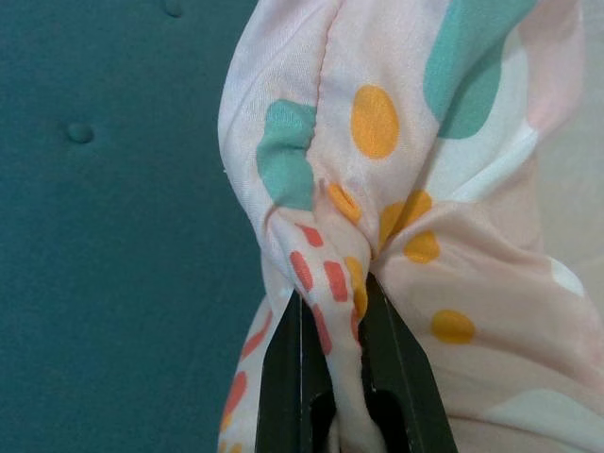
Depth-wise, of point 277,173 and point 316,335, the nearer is point 316,335.
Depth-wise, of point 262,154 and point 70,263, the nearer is point 262,154.
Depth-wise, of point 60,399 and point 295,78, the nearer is point 295,78.
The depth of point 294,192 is 0.088 m.
